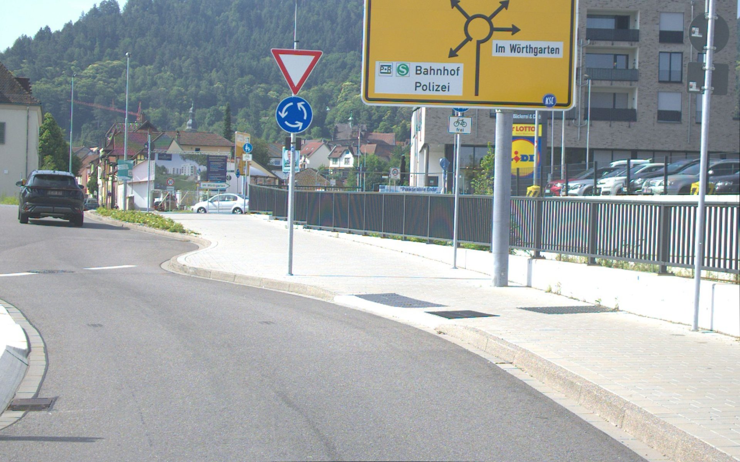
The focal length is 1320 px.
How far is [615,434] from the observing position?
823 cm

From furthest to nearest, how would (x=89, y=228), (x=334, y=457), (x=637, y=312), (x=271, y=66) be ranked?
(x=89, y=228) > (x=271, y=66) > (x=637, y=312) > (x=334, y=457)

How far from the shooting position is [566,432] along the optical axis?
27.3 ft

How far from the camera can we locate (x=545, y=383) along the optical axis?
1034cm

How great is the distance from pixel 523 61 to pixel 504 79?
378mm

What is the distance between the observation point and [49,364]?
37.2 ft

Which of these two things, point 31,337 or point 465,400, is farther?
point 31,337

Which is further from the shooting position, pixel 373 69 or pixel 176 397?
pixel 373 69

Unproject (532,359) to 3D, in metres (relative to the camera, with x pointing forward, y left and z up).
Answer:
(11.05, -1.38, -1.11)

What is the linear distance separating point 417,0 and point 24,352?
9689 mm

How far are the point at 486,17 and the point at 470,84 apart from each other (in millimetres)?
1002

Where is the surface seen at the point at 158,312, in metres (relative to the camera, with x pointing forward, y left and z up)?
(15.78, 2.49, -1.02)

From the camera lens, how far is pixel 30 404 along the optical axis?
30.6 ft

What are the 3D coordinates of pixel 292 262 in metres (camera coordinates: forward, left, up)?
(24.11, 1.36, -0.65)

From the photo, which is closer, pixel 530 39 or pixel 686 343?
pixel 686 343

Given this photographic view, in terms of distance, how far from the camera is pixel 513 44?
19.2 m

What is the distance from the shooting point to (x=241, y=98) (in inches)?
827

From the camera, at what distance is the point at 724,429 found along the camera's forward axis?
25.8 ft

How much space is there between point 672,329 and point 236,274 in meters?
9.86

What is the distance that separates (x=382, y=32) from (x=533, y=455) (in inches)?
491

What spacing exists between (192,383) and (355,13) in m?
10.1

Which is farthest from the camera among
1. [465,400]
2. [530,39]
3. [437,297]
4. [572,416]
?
[530,39]

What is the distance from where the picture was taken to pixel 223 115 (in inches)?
832
